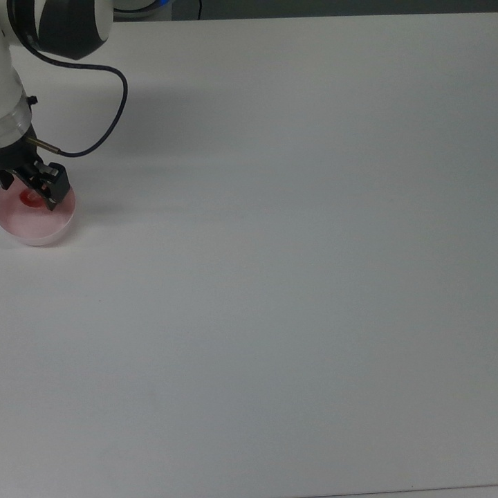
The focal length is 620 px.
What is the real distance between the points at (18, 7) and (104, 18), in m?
0.085
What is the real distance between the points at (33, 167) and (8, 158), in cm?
4.4
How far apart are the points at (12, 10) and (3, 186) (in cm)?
30.5
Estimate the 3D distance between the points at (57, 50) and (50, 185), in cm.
18.5
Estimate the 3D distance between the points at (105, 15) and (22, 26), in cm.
8.4
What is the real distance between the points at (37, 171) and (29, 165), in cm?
1.3
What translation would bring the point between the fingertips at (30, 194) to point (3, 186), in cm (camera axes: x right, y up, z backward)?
-3.6, 1.0, 0.6
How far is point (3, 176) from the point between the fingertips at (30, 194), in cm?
4.4
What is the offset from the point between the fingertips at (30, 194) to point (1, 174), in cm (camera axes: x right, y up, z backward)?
-3.4, 2.5, 2.4
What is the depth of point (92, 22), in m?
0.618
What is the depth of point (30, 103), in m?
0.702
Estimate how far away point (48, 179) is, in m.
0.764
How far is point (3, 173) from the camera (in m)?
0.849
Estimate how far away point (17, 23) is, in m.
0.620
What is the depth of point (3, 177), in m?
0.854
